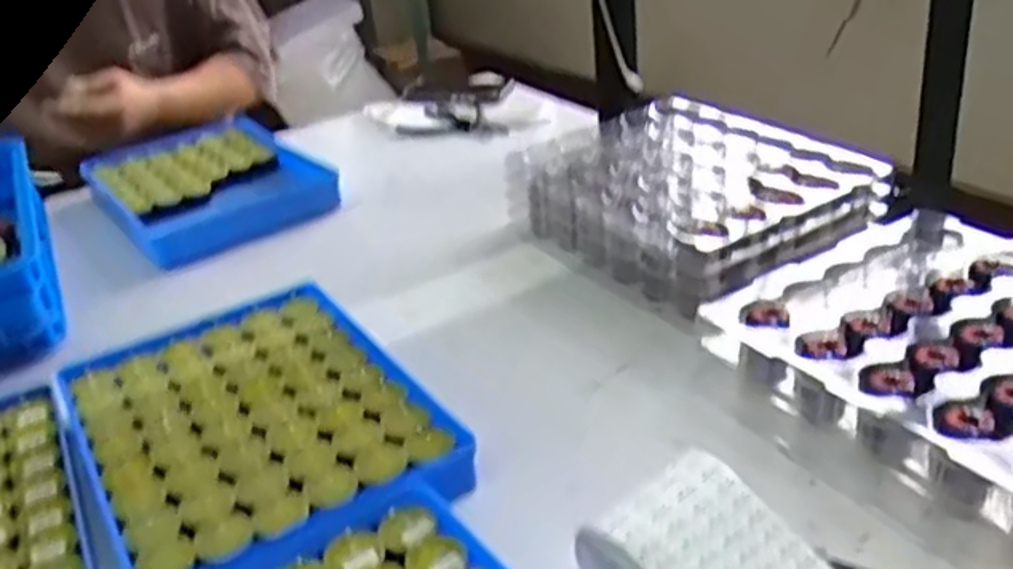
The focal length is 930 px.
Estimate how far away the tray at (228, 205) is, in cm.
116.5
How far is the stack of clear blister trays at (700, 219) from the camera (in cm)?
91.9
